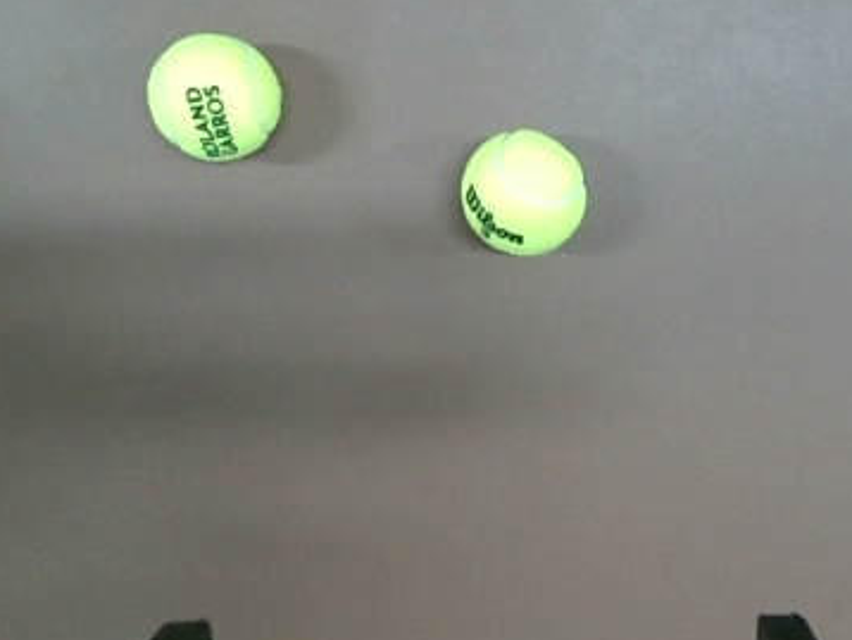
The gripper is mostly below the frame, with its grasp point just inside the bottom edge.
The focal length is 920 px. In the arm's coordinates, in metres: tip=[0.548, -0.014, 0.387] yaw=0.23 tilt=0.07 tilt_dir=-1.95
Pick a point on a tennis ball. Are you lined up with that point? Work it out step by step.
Tennis ball: pixel (524, 182)
Spot straight below the gripper: (550, 284)
Gap right in the image ~ -0.010 m
Gap up in the image ~ 0.064 m
Image right, in the arm's axes = (cos(yaw), sin(yaw)) = (cos(0.23), sin(0.23)) = (0.974, 0.228)
Image up, in the arm's axes = (-sin(yaw), cos(yaw)) = (-0.228, 0.974)
Move = gap right * image right + gap up * image up = -0.010 * (0.974, 0.228) + 0.064 * (-0.228, 0.974) = (-0.024, 0.060) m
Goal = tip + move = (0.548, -0.014) + (-0.024, 0.060) = (0.524, 0.046) m
Distance to move = sqrt((-0.024)**2 + 0.060**2) = 0.065 m
Lined up (within 0.02 m)? 0.065 >= 0.02, so no
